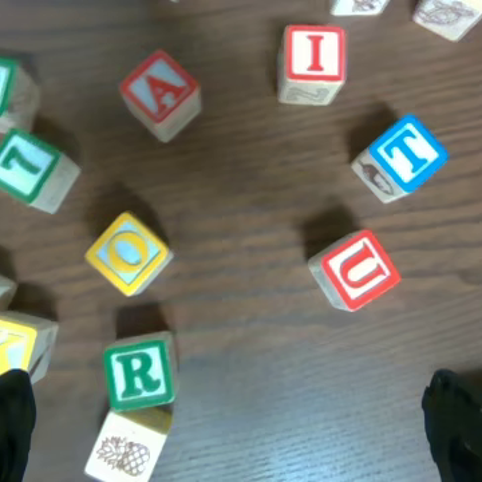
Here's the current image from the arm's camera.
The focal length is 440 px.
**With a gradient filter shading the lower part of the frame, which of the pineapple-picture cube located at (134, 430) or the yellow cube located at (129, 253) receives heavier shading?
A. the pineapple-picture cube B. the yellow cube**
A.

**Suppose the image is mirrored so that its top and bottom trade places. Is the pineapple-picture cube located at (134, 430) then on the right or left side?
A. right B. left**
B.

